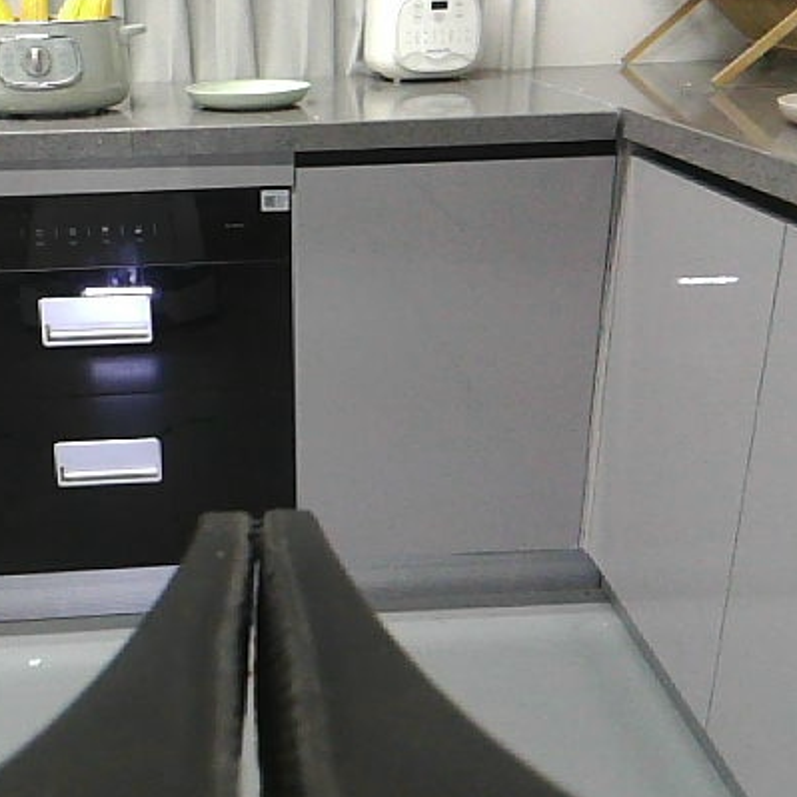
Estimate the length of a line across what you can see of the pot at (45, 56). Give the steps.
Physical size ≈ 12.4 cm
Edge pixels: (44, 22), (47, 112)
Size in the image = √((47 - 44)² + (112 - 22)²) = 90 px
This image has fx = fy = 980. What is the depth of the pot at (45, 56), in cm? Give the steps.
Depth = focal length · physical size / size in the image = 980 · 12.4 / 90 = 135.0 cm
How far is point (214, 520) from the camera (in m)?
0.111
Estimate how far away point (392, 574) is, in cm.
164.6
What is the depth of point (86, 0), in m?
1.539
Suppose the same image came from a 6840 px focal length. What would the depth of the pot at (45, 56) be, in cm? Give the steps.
Depth = focal length · physical size / size in the image = 6840 · 12.4 / 90 = 942.4 cm
